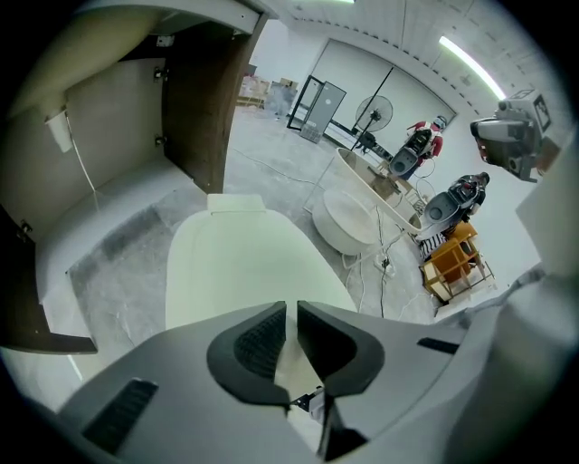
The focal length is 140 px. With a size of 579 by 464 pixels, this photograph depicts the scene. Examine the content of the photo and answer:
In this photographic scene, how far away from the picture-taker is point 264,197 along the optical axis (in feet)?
2.88

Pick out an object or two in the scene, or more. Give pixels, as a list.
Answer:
- pale bin lid (241, 263)

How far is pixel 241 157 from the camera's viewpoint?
105.8cm

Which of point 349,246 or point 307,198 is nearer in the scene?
point 349,246

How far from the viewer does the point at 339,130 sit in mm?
2903

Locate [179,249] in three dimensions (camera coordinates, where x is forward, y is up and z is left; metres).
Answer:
(0.152, -0.021, 0.149)

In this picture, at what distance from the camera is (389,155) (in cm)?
270.5

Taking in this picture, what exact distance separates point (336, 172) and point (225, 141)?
1.71 meters

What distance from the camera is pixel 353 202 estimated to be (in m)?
0.90

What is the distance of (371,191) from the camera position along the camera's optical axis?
0.43 metres

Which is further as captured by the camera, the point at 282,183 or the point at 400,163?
the point at 400,163

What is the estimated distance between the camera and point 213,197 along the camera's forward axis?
21.9 centimetres

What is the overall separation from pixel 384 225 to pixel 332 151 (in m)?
1.82

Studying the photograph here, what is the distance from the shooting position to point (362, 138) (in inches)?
103.77

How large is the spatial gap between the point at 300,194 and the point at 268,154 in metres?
0.62

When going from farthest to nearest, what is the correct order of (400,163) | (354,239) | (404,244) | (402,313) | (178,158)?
1. (400,163)
2. (404,244)
3. (402,313)
4. (354,239)
5. (178,158)

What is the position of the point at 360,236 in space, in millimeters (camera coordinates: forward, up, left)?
(683, -17, -371)

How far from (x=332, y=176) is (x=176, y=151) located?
156.5 cm
